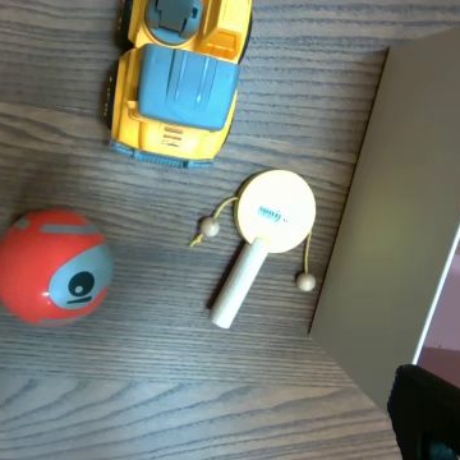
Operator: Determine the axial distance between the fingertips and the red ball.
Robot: Roughly 3.6 inches.
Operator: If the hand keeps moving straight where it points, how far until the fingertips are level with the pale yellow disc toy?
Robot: Roughly 6.2 inches.
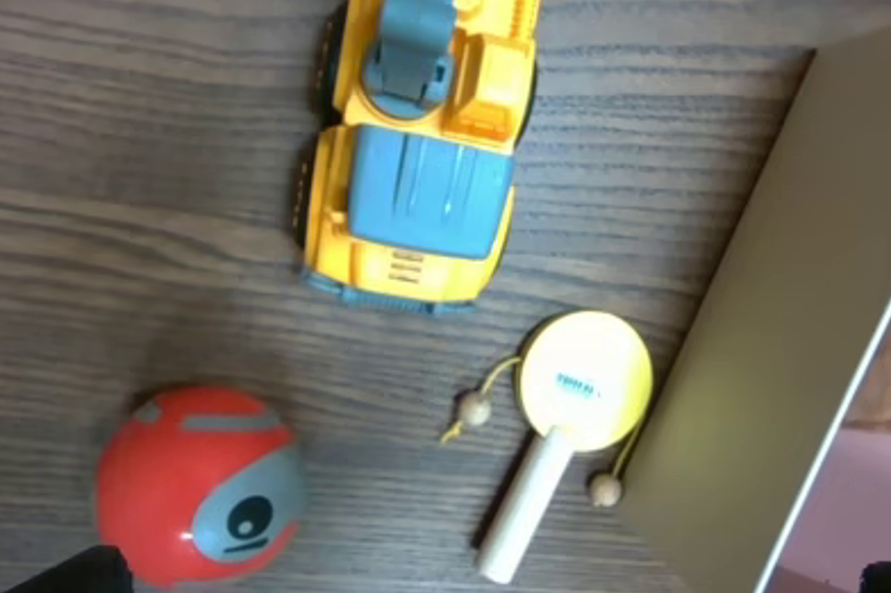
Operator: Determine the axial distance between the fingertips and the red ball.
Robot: Roughly 3.3 inches.
